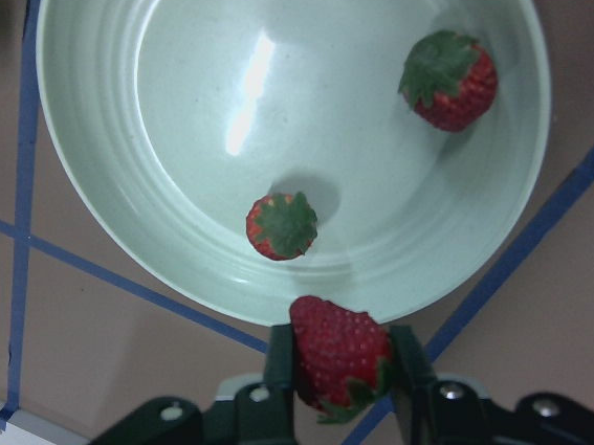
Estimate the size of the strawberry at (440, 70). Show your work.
Physical span ≈ 3.2 cm
Edges: (418, 43), (479, 116)
Apparent span = √((479 − 418)² + (116 − 43)²) = 95 px
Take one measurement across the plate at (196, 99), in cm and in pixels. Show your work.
Physical span ≈ 19.4 cm
Edges: (59, 154), (543, 154)
Apparent span = 543 − 59 = 484 px
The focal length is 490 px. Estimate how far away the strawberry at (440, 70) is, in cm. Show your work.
Distance = focal length × physical span ÷ apparent span = 490 × 3.2 ÷ 95 = 16.5 cm
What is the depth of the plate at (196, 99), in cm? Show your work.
Distance = focal length × physical span ÷ apparent span = 490 × 19.4 ÷ 484 = 19.6 cm
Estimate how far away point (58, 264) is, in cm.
29.3
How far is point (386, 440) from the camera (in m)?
0.315
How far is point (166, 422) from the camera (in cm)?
10.1
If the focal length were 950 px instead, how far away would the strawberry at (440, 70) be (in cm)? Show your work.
Distance = focal length × physical span ÷ apparent span = 950 × 3.2 ÷ 95 = 32.0 cm
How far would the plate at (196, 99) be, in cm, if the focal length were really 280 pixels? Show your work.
Distance = focal length × physical span ÷ apparent span = 280 × 19.4 ÷ 484 = 11.2 cm
